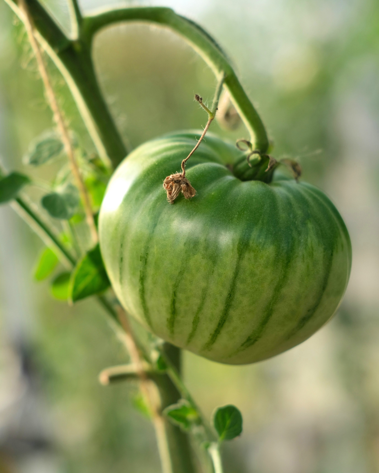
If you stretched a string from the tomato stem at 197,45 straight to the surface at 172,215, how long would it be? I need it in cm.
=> Best guess: 5.5 cm.
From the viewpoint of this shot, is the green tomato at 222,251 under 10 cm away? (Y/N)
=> N
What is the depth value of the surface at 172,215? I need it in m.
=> It's about 0.179 m away.
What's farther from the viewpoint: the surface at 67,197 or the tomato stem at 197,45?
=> My answer is the surface at 67,197.
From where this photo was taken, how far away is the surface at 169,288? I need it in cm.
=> Estimated at 18.0 cm.
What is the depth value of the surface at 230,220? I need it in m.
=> Looks like 0.179 m.
